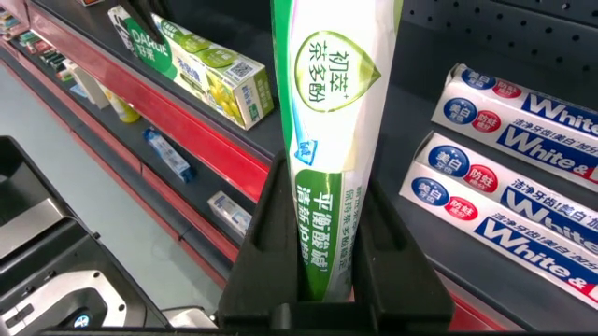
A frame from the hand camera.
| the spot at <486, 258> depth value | 21.3 centimetres. |
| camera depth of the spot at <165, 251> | 133.4 centimetres. |
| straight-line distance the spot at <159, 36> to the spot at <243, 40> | 12.6 centimetres. |
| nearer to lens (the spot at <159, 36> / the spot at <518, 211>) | The spot at <518, 211>. |
